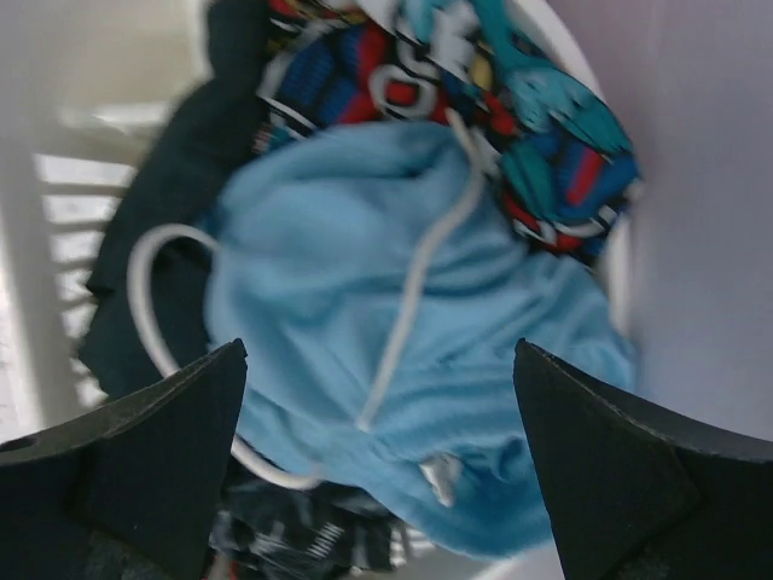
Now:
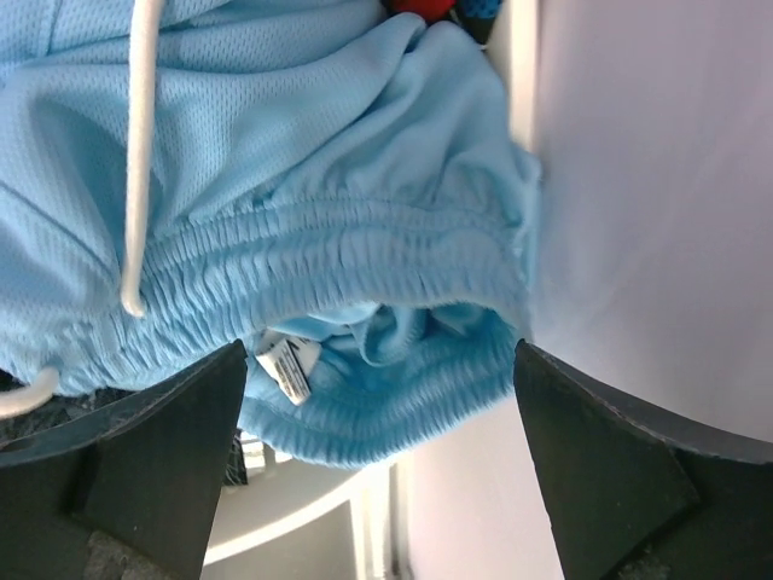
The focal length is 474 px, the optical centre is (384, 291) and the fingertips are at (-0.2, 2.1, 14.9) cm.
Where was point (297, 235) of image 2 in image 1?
[465, 386]
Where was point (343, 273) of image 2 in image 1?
[488, 413]
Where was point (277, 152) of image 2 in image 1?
[465, 336]
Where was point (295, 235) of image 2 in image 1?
[463, 386]
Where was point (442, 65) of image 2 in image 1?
[569, 284]
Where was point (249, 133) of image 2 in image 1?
[454, 326]
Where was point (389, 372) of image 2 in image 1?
[510, 488]
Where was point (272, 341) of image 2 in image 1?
[431, 455]
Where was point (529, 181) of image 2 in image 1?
[628, 358]
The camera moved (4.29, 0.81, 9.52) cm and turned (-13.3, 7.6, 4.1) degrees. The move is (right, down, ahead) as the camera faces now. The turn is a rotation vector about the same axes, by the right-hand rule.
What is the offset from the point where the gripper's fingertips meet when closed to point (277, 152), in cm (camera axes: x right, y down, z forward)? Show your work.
Match in image 1: (465, 336)
Lens distortion: small
Corrected for the turn = (465, 336) rotated by (13.3, -7.6, -4.1) degrees = (400, 222)
Parallax in x = 400 - 277 = 123 px
Pixels from centre = 400 - 384 = 16 px
Depth = (focal length * move right - pixels from centre * move ahead) / parallax = (474 * 4.29 - 16 * 9.52) / 123 = (2033.46 - 152.32) / 123 = 1881.14 / 123 = 15.3 cm
Right of the camera = (x - centre x) * depth / focal length = (277 - 384) * 15.3 / 474 = -3.5 cm
Down from the camera = (y - centre y) * depth / focal length = (152 - 291) * 15.3 / 474 = -4.5 cm
From the fingertips = (right, down, depth) - fingertips = (-3.5, -4.5, 15.3) - (-0.2, 2.1, 14.9) = (-3.3, -6.6, 0.4) cm
Between the fingers? no
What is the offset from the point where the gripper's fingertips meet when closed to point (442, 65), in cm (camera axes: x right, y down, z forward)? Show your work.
Match in image 1: (569, 284)
Lens distortion: small
Corrected for the turn = (569, 284) rotated by (13.3, -7.6, -4.1) degrees = (500, 163)
Parallax in y = 163 - 65 = 98 px
Pixels from centre = 163 - 291 = -128 px
Depth = (focal length * move down - pixels from centre * move ahead) / parallax = (474 * 0.81 - (-128) * 9.52) / 98 = (383.94 - (-1218.56)) / 98 = 1602.5 / 98 = 16.4 cm
Right of the camera = (x - centre x) * depth / focal length = (442 - 384) * 16.4 / 474 = 2.0 cm
Down from the camera = (y - centre y) * depth / focal length = (65 - 291) * 16.4 / 474 = -7.8 cm
From the fingertips = (right, down, depth) - fingertips = (2.0, -7.8, 16.4) - (-0.2, 2.1, 14.9) = (2.2, -9.9, 1.5) cm
Between the fingers? no
